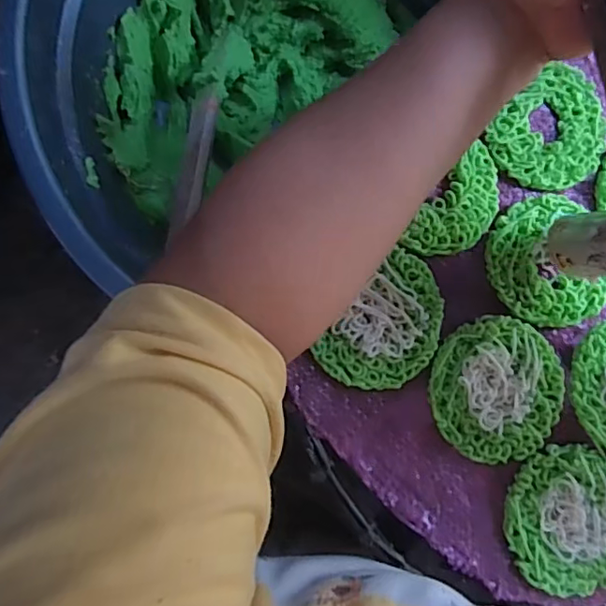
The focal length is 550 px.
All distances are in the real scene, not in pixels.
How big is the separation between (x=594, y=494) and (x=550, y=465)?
29 mm

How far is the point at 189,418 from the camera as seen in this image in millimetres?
177

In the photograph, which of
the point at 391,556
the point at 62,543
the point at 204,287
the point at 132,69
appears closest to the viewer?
the point at 62,543

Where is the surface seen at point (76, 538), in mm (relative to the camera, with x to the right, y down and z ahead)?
(-57, 59, 154)

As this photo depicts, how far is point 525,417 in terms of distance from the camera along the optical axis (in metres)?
0.311

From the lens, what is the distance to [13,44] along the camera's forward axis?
32.2 centimetres

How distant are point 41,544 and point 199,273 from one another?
9.1 centimetres

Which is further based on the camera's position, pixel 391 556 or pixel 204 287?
pixel 391 556

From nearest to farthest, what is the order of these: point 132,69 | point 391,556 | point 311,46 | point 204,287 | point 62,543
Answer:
1. point 62,543
2. point 204,287
3. point 391,556
4. point 132,69
5. point 311,46

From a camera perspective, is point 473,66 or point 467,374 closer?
point 473,66

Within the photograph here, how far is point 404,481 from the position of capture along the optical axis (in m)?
0.312

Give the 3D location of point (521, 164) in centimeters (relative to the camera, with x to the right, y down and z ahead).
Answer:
(13.2, -8.4, 31.2)

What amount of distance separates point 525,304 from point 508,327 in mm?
19

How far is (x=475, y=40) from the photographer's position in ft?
0.683

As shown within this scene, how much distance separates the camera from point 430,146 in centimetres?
21.3

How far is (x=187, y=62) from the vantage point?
0.466 meters

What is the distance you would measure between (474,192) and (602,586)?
0.236 meters

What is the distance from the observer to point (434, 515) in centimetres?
31.0

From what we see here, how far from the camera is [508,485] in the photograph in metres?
0.313

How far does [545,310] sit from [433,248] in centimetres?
7.7

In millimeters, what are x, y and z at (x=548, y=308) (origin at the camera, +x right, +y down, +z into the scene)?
(146, 3, 311)

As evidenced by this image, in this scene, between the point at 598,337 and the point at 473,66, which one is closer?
the point at 473,66

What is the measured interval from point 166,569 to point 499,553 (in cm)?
22.7
